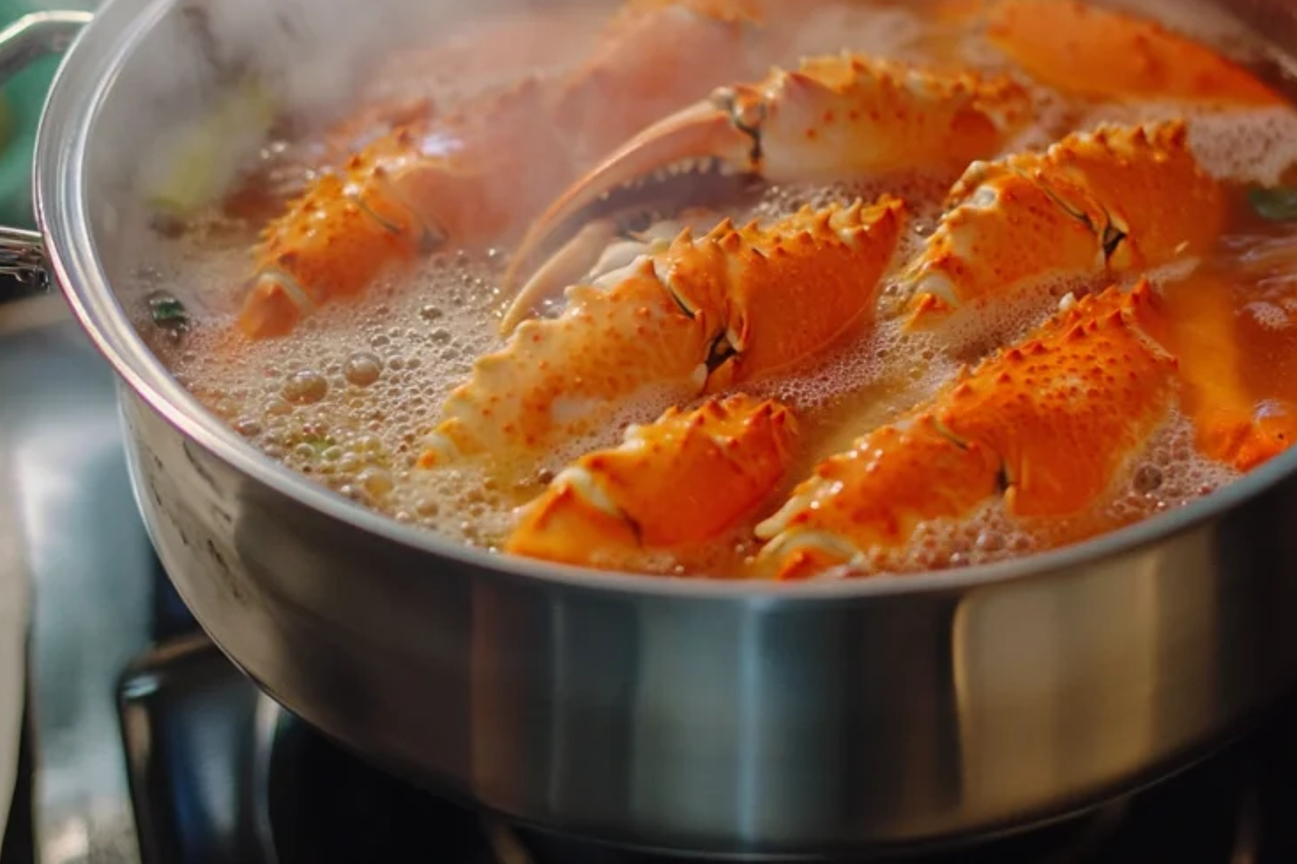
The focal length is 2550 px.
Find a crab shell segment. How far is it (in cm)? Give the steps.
Position in the image: (810, 133)
Edge pixels: (532, 228), (1023, 90)
Size in the image = √((1023 − 532)² + (228 − 90)²) = 510 px
Real size ≈ 11.3 cm
Depth = focal length × real size / size in the image = 2550 × 11.3 / 510 = 56.5 cm
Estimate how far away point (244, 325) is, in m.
0.536
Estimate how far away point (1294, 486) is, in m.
0.431
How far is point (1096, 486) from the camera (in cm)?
49.2
